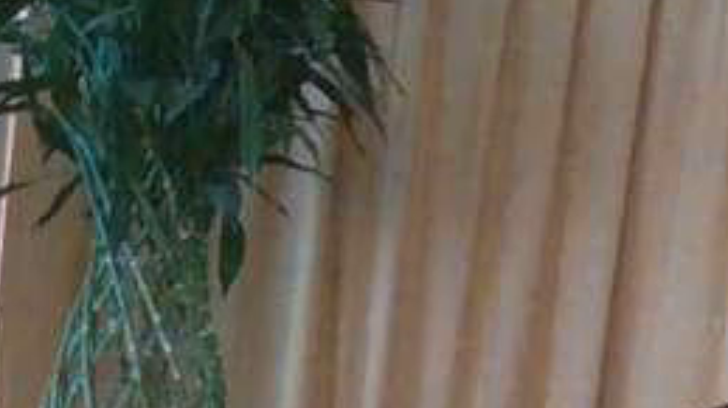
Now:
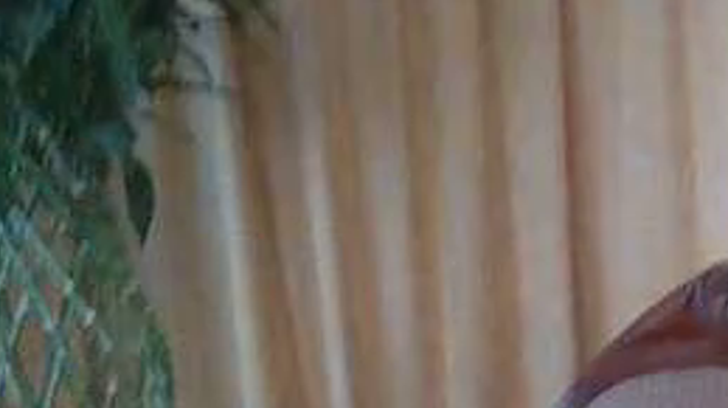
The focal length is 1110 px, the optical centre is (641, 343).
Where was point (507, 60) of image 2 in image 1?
[575, 194]
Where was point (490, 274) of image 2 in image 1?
[523, 381]
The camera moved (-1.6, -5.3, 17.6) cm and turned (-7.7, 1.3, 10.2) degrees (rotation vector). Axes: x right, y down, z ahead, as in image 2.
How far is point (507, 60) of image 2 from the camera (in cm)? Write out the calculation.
Same point in image 1: (575, 194)
Lens distortion: small
Without the rotation = (575, 194) rotated by (7.7, -1.3, -10.2) degrees = (508, 56)
Disparity in y = 56 − 60 = -4 px, too small to triangulate
Depth ≈ 222.0 cm
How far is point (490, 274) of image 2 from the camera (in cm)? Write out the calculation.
Same point in image 1: (523, 381)
Lens distortion: small
Without the rotation = (523, 381) rotated by (7.7, -1.3, -10.2) degrees = (492, 255)
Disparity in y = 255 − 274 = -19 px
Pixels from centre = 255 − 343 = -88 px
Depth = (focal length × move down − pixels from centre × move ahead) ÷ disparity = (1110 × (-5.3) − (-88) × 17.6) ÷ (-19) = (-5883 − (-1548.8)) ÷ (-19) = -4334.2 ÷ (-19) = 228.1 cm
